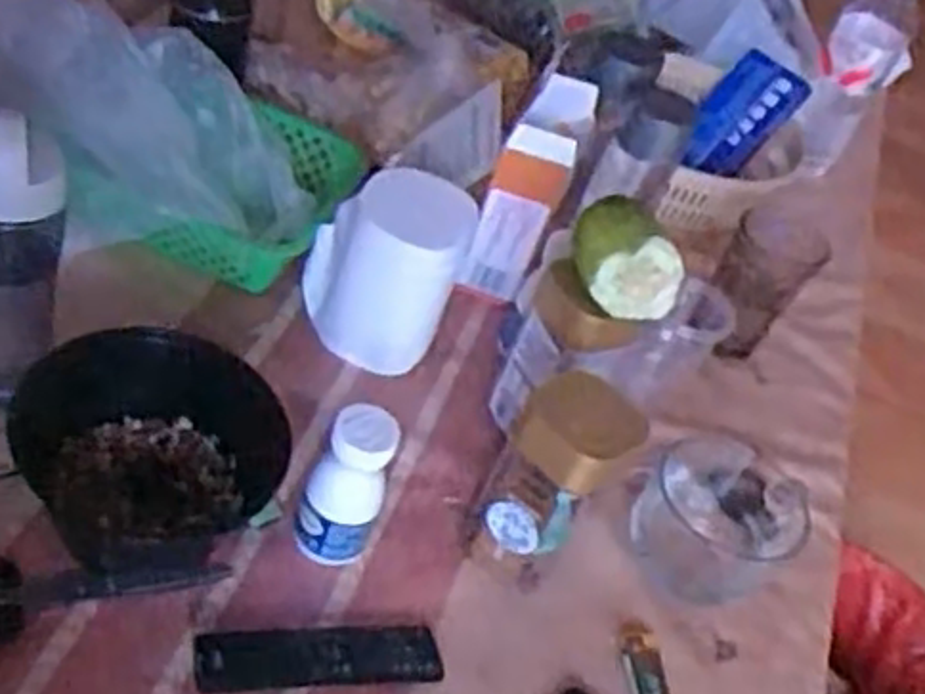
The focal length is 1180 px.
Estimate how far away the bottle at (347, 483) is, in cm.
73.8
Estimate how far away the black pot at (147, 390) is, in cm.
76.9
